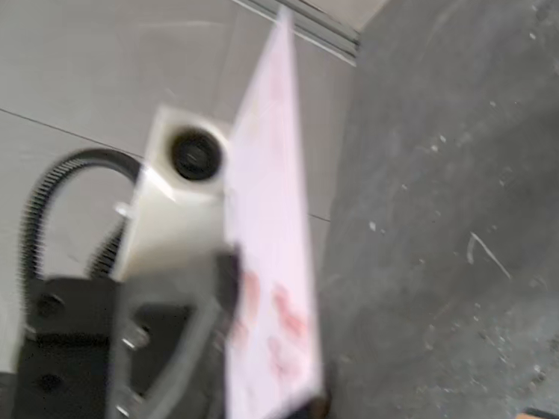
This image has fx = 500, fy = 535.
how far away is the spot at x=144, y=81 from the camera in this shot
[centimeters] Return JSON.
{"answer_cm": 76.8}

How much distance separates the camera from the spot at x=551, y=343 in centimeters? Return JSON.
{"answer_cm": 28.9}

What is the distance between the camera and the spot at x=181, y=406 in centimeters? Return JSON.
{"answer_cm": 14.7}

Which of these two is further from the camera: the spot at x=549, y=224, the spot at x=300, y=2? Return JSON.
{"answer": "spot at x=300, y=2"}

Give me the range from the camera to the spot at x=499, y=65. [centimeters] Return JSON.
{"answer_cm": 43.8}

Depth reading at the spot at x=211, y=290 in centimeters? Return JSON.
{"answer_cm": 13.5}

